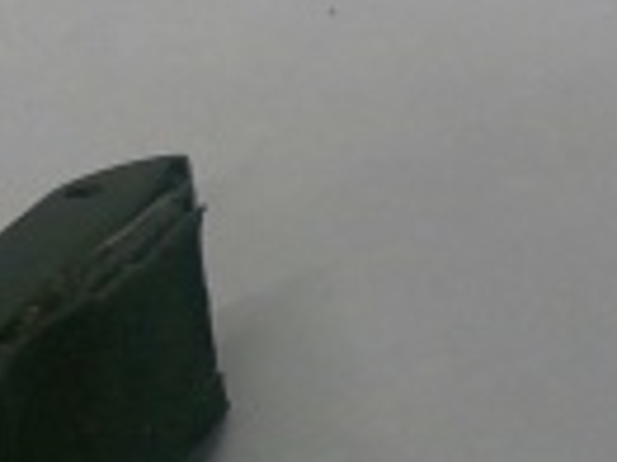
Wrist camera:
Query: Which is closest to the camera between point (605, 398) and point (440, 58)?
Result: point (605, 398)
Query: Depth of point (591, 167) from the viewer?
Result: 4.5 in
Query: How far from the camera would you say point (407, 186) is?
Result: 4.6 in
